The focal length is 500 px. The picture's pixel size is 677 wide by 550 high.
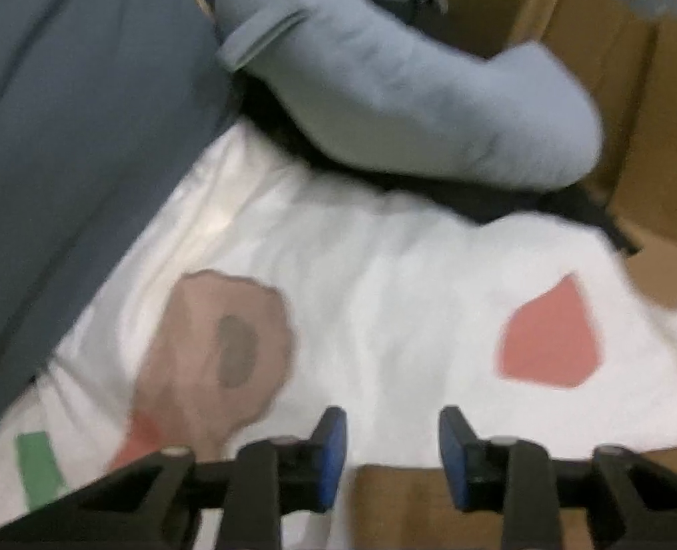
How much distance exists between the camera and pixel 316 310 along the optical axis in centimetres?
24.0

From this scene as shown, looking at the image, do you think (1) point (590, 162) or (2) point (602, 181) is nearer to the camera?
(1) point (590, 162)

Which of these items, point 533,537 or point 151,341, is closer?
point 533,537

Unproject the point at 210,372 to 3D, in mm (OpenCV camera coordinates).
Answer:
(-62, 46, 231)

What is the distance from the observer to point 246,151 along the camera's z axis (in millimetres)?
310

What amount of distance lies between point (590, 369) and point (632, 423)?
0.137ft

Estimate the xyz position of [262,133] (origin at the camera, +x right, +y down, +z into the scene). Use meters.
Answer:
(-0.053, -0.098, 0.330)

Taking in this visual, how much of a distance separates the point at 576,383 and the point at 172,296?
21.3cm

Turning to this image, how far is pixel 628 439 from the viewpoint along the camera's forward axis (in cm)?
21.8

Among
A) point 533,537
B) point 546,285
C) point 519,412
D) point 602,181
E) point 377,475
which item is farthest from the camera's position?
point 602,181

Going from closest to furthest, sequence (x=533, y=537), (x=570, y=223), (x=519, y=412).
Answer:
(x=533, y=537)
(x=519, y=412)
(x=570, y=223)

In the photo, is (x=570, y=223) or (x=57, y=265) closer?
(x=57, y=265)

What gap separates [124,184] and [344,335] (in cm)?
14.0

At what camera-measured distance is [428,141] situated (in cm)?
26.8

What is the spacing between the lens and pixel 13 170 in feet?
0.633

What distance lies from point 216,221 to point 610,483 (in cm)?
25.0

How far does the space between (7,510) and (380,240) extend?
9.98 inches

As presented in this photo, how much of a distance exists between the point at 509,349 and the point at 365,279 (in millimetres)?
79

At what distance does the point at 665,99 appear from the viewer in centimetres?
36.8

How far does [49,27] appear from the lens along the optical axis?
0.641 ft

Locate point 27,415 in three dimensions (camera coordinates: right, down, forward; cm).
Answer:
(-18.0, 7.7, 23.3)

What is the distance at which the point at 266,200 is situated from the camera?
0.991ft

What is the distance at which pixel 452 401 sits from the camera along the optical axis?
21.5 centimetres
